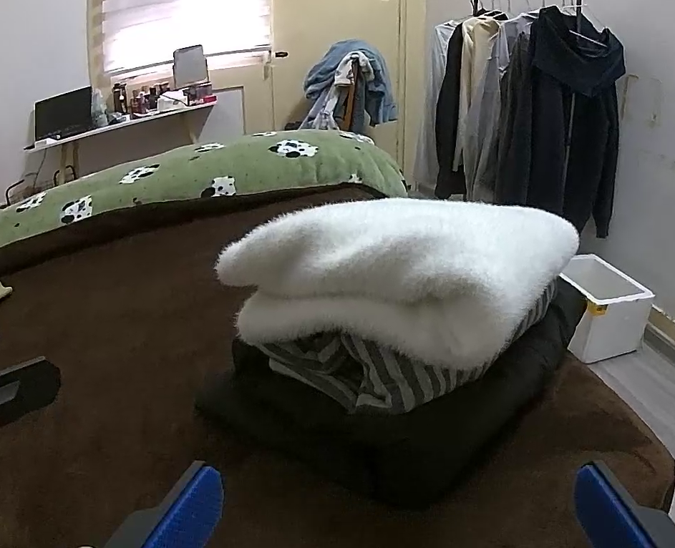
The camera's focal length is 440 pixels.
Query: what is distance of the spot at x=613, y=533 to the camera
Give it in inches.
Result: 2.7 inches
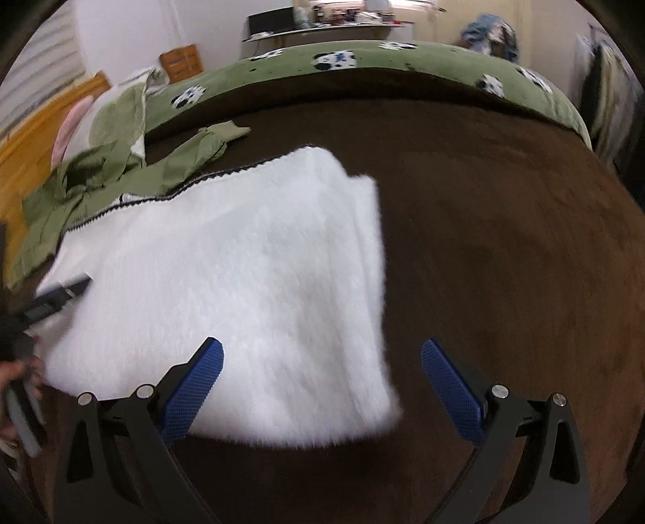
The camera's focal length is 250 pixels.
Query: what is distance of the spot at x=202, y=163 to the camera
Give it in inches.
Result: 13.6 inches
